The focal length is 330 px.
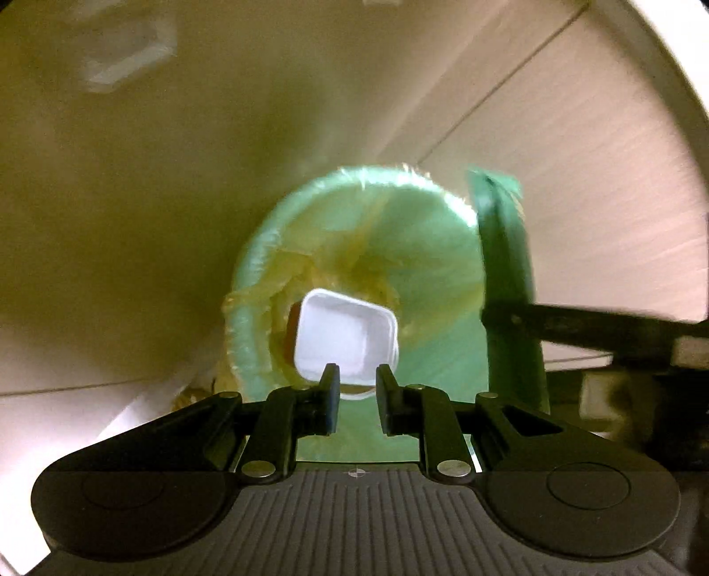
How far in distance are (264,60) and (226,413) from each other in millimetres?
133

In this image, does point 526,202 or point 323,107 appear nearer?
point 323,107

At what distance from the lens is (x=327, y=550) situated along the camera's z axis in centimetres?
4.0

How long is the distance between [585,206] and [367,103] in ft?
0.759

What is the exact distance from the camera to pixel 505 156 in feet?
0.966

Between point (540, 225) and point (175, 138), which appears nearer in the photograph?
point (175, 138)

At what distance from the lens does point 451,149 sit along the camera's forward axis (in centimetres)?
33.1

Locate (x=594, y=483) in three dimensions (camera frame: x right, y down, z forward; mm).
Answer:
(48, 39, 44)

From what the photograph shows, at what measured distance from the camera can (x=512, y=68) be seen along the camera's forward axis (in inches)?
8.62

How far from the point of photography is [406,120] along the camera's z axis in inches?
11.92

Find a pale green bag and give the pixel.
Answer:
(425, 247)

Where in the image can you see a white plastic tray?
[343, 339]

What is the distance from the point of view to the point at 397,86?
8.76 inches

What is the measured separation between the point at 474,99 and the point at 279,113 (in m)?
0.209

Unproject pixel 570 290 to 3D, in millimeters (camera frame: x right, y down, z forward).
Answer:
(259, 1, 337)

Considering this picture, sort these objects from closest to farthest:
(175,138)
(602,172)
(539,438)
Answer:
1. (539,438)
2. (175,138)
3. (602,172)

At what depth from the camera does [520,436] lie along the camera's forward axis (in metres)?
0.065

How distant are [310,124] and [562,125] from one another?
8.74 inches

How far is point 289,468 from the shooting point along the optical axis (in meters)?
0.061

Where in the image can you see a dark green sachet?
[509, 275]
